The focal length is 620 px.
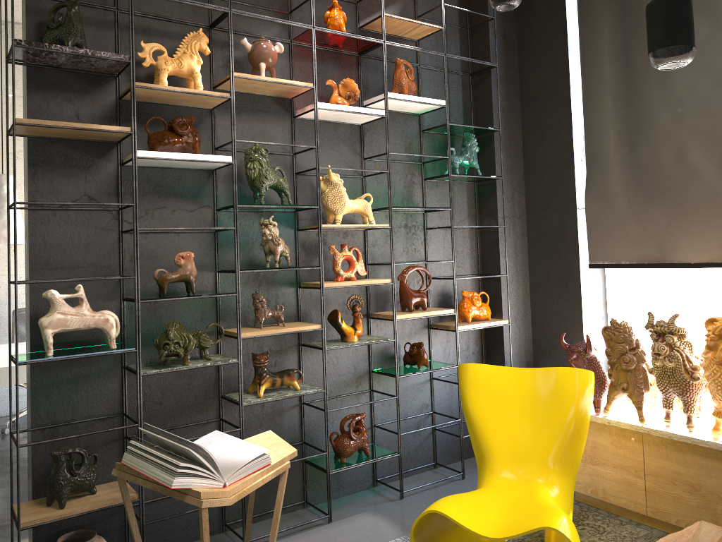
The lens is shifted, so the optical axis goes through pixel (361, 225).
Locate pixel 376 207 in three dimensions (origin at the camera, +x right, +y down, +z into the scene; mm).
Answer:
(98, -120, 4028)

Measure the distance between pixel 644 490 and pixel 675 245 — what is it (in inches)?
54.4

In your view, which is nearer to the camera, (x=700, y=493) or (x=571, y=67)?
(x=700, y=493)

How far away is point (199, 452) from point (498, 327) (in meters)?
2.55

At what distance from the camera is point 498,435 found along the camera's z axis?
2.95m

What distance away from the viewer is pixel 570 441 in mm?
2834

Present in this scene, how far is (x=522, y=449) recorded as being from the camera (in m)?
2.90

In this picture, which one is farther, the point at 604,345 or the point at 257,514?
the point at 604,345

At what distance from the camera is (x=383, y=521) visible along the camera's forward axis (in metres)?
3.38

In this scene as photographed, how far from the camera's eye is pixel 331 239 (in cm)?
382

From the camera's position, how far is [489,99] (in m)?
4.47

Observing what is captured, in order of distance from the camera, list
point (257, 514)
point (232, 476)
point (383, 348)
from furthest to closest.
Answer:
point (383, 348), point (257, 514), point (232, 476)

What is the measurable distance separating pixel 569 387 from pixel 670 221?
4.62ft

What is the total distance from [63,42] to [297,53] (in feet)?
4.38

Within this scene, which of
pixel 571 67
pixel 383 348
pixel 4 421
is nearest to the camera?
pixel 4 421

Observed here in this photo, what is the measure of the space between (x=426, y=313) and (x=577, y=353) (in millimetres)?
915

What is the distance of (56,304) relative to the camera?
109 inches

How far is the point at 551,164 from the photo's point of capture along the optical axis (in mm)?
4385

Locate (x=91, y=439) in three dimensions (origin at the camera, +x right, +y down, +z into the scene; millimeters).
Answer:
(-1289, 1020, 2981)

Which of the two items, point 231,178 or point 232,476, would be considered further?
point 231,178

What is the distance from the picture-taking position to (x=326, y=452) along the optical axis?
340 cm

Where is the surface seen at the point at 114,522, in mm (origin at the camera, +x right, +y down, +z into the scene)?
(-1193, 1435, 3019)

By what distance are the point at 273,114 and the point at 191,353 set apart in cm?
142
